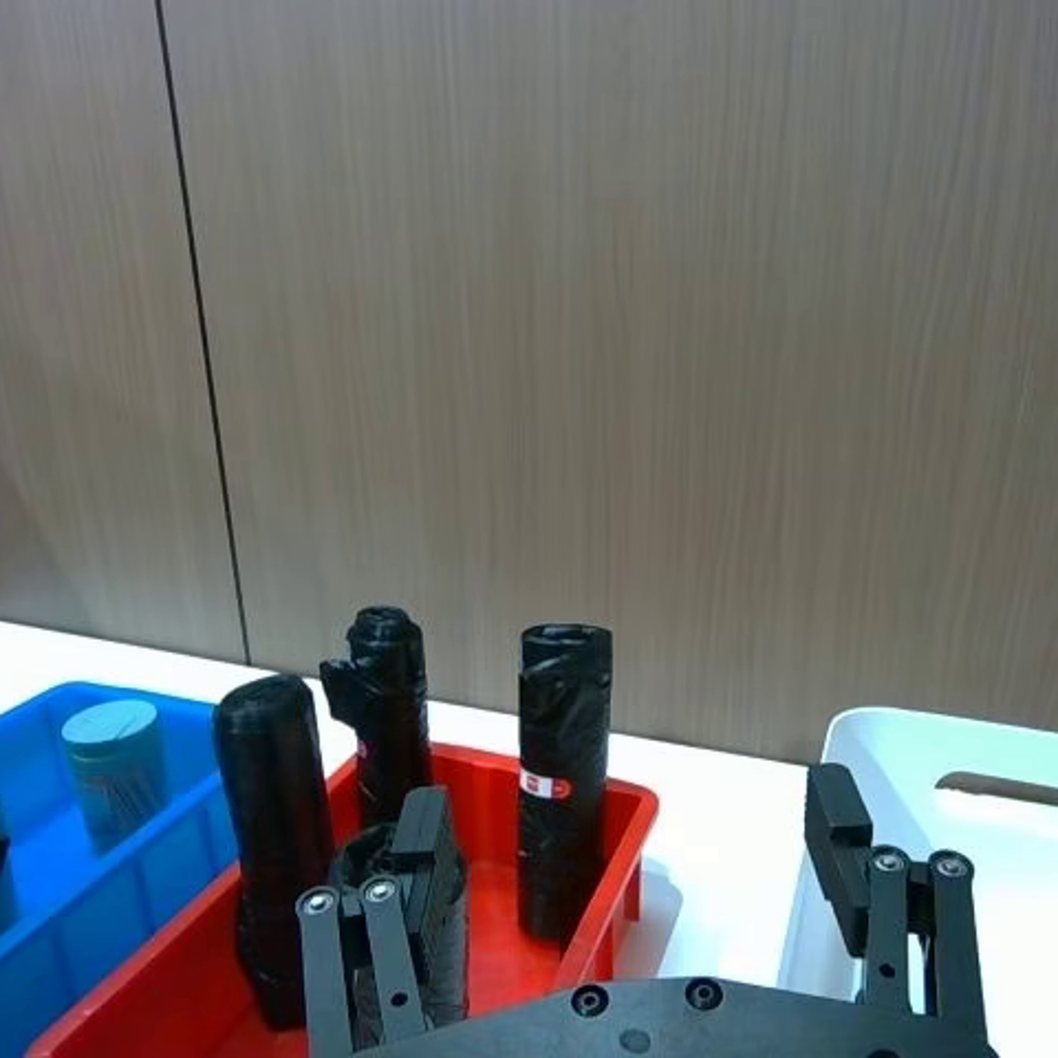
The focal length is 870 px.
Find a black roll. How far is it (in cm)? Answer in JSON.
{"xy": [565, 660], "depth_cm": 41.2}
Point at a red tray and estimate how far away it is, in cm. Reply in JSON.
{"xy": [175, 1001], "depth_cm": 36.1}
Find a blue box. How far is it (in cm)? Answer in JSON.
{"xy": [91, 904], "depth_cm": 39.1}
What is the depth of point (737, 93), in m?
0.499
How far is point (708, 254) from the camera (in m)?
0.530
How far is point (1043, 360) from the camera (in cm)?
49.2
